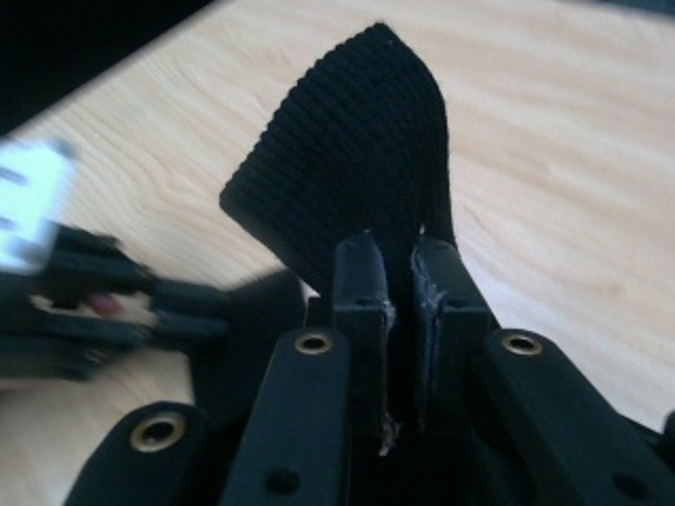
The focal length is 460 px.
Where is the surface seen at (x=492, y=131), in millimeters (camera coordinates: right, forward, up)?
(110, 324, 86)

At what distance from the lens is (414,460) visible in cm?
8.4

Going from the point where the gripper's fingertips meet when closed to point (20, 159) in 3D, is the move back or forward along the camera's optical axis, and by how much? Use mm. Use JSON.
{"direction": "forward", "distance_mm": 65}

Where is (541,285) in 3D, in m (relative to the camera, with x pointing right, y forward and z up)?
(0.112, 0.250, -0.018)

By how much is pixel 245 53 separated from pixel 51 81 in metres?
0.298

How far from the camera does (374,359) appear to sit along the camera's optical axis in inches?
3.03

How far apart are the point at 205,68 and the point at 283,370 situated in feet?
1.457

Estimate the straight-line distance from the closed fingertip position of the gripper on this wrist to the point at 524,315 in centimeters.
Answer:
15.9

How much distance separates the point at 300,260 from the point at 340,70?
0.046m

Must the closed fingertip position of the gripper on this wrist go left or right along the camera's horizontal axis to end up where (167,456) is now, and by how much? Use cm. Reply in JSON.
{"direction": "left", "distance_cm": 3.1}

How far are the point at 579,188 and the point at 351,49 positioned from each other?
0.742ft

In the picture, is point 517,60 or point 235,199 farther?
point 517,60

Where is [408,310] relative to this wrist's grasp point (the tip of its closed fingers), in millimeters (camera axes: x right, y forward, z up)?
(4, -20, -5)

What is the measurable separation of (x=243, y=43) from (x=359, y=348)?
45.5 centimetres

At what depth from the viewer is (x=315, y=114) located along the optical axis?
10.5 cm

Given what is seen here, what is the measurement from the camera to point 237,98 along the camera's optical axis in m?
0.406

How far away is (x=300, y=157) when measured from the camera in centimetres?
10.7

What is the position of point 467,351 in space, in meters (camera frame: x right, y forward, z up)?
(0.021, 0.075, -0.016)

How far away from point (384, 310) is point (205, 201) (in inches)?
11.15

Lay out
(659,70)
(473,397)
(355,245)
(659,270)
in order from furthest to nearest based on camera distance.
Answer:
1. (659,70)
2. (659,270)
3. (355,245)
4. (473,397)

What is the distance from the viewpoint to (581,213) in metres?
0.271

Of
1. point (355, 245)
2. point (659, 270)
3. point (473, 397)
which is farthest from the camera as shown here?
point (659, 270)

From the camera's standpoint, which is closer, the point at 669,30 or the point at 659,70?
the point at 659,70

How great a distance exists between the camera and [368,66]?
0.352ft

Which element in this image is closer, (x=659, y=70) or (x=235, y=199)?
(x=235, y=199)

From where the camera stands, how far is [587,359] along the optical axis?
0.222m

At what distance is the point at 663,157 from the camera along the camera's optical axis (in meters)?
0.284
